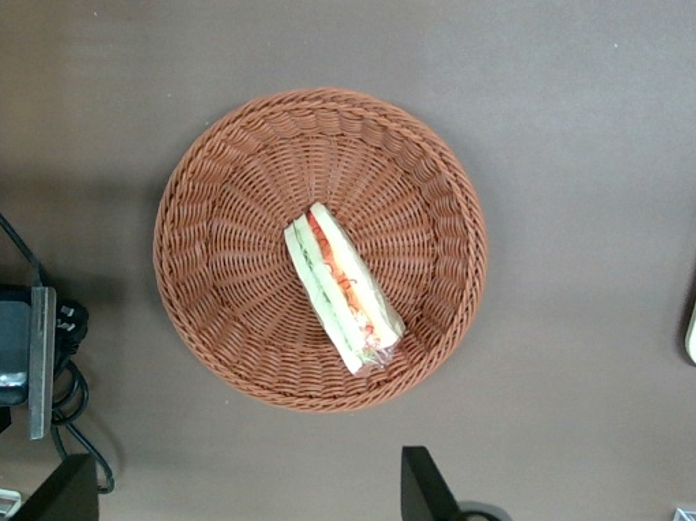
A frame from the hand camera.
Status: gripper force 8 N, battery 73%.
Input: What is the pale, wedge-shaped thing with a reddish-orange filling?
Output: A wrapped sandwich
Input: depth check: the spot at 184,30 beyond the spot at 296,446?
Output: no
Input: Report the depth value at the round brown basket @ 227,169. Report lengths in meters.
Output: 0.479 metres
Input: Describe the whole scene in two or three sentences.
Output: A round woven basket sits on a plain grey surface, seen from above, with a wrapped sandwich inside it. Dark equipment with black cables is at the left edge, and black parts that look like the gripper's stick up from the bottom. A bit of something white shows at the right edge.
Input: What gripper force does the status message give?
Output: 8 N
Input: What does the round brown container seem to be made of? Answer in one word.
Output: Wicker
